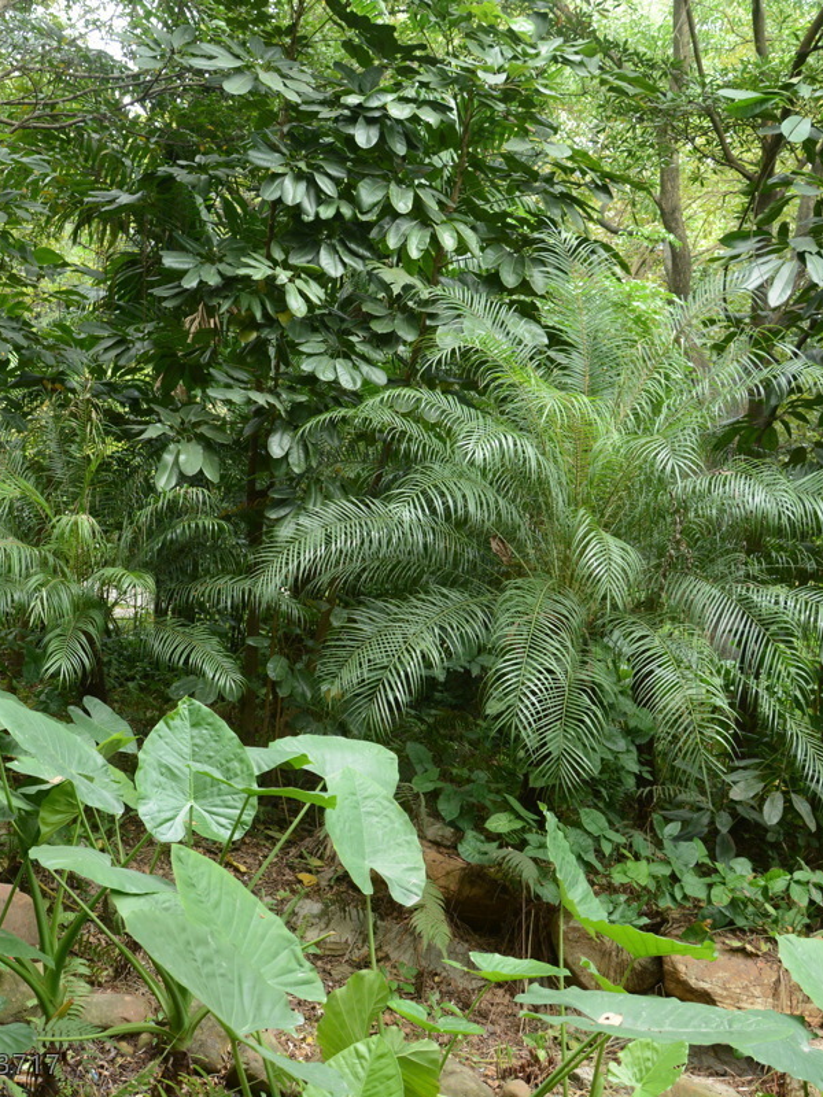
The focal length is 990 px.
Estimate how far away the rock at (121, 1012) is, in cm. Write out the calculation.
Opposite edges: (79, 1011), (154, 1011)
Physical size ≈ 15.7 cm
Apparent size = 154 - 79 = 75 px
Distance = focal length · physical size / apparent size = 990 · 15.7 / 75 = 207.2 cm
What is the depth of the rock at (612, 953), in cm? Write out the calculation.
Opposite edges: (562, 931), (661, 979)
Physical size ≈ 35.7 cm
Apparent size = √((661 - 562)² + (979 - 931)²) = 110 px
Distance = focal length · physical size / apparent size = 990 · 35.7 / 110 = 321.3 cm
